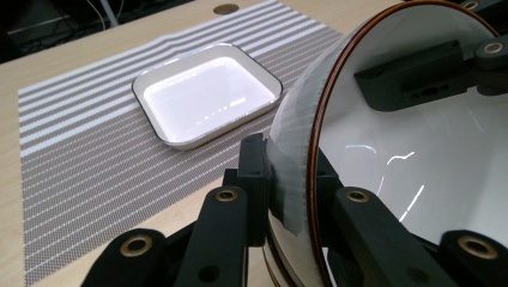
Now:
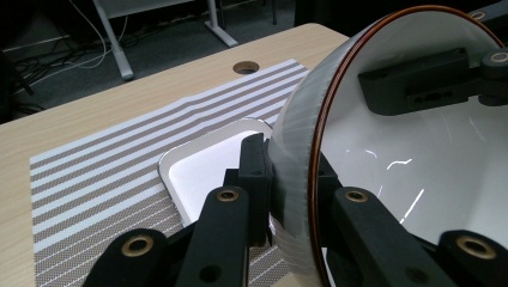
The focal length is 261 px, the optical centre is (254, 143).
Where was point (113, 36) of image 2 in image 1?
[111, 14]
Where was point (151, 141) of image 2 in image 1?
[130, 71]
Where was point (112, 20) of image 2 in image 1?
[109, 0]
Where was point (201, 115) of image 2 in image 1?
[179, 49]
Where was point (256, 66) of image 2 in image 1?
[236, 7]
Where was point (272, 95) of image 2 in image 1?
[249, 29]
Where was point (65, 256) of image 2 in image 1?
[47, 158]
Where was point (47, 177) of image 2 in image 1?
[33, 103]
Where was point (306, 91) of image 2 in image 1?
moved
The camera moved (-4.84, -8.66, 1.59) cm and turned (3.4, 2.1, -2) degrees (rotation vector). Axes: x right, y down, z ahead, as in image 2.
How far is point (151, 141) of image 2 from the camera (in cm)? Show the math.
Same point in image 1: (130, 71)
Lens distortion: small
Corrected for the turn = (130, 71) rotated by (-3.4, -2.1, 2) degrees = (122, 82)
Shift in y = 82 - 141 = -59 px
Pixels from centre = 82 - 143 = -61 px
Depth = (focal length * move down - pixels from centre * move ahead) / shift = (261 * (-8.66) - (-61) * 1.59) / (-59) = (-2260.26 - (-96.99)) / (-59) = -2163.27 / (-59) = 36.7 cm
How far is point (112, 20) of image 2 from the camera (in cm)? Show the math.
Same point in image 1: (109, 0)
Lens distortion: small
Corrected for the turn = (109, 0) rotated by (-3.4, -2.1, 2) degrees = (106, 12)
Shift in y = 12 - 20 = -8 px, too small to triangulate
Depth by eye ~ 181.3 cm
